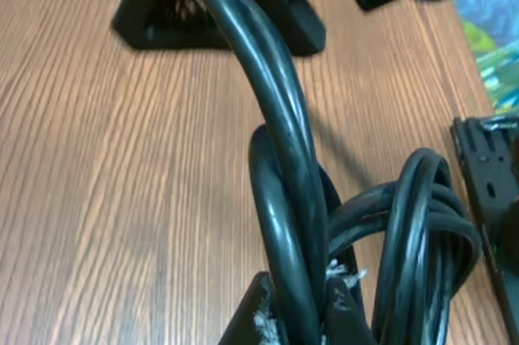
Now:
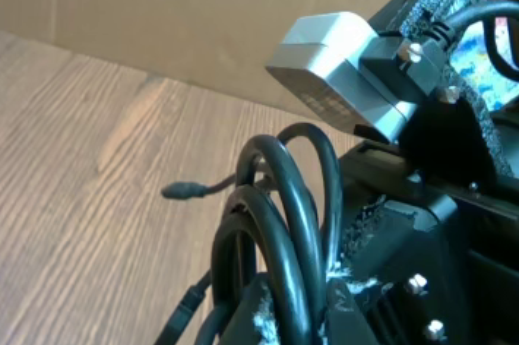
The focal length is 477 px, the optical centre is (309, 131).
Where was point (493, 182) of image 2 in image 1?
moved
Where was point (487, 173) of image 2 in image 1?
moved
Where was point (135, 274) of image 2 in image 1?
[190, 122]
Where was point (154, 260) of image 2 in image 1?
[206, 107]
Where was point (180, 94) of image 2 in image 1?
out of view
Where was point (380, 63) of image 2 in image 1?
moved
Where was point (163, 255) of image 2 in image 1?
[214, 100]
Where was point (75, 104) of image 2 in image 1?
out of view
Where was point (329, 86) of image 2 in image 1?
moved
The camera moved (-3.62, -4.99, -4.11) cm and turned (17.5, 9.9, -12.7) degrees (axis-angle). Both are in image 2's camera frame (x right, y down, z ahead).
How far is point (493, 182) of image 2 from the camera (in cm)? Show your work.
In image 1: it moved, so can't triangulate
Depth by eye ~ 15.5 cm
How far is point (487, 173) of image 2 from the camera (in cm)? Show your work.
In image 1: it moved, so can't triangulate
Depth by eye ~ 15.7 cm
